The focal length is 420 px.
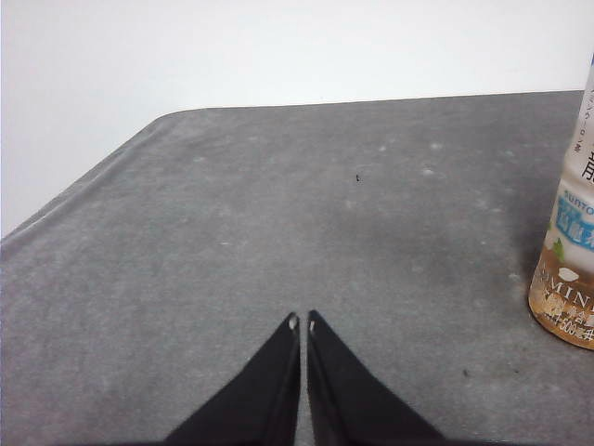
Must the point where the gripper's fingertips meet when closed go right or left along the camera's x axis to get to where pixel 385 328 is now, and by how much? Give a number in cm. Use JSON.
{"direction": "right", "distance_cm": 5.3}

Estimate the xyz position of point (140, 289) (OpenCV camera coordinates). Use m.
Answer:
(-0.129, 0.052, 0.334)

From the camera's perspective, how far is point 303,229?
0.39 meters

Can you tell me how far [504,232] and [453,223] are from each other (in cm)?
4.1

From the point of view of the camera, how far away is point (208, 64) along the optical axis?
68.5 cm

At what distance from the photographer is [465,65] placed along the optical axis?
2.081 feet

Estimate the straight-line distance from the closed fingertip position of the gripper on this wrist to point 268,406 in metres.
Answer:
0.05

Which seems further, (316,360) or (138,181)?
(138,181)

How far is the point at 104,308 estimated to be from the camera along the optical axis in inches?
12.56

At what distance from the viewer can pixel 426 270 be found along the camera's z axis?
322 mm

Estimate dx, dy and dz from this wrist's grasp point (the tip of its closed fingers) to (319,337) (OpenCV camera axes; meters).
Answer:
(0.003, -0.002, -0.021)

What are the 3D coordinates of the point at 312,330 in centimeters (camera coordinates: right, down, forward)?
(0.2, 2.7, 10.9)

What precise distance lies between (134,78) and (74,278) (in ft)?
1.53

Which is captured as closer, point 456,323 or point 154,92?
point 456,323

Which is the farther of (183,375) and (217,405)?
(183,375)

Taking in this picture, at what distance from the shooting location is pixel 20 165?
2.658ft

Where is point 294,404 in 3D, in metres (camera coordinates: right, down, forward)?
(-0.002, 0.045, 0.106)

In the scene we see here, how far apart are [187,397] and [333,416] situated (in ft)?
0.65

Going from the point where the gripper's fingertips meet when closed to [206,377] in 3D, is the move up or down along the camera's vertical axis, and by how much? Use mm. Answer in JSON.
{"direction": "down", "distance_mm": 64}

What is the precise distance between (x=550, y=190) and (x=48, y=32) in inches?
29.84

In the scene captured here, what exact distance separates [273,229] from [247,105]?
394mm

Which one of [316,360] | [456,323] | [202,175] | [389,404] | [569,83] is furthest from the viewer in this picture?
[569,83]

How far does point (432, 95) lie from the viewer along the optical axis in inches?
26.13

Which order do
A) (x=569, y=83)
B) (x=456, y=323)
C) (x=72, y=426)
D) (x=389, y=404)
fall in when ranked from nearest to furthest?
(x=389, y=404) < (x=72, y=426) < (x=456, y=323) < (x=569, y=83)

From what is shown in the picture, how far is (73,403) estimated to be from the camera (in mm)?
251

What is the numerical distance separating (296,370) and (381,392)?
0.03m

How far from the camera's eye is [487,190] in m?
0.41
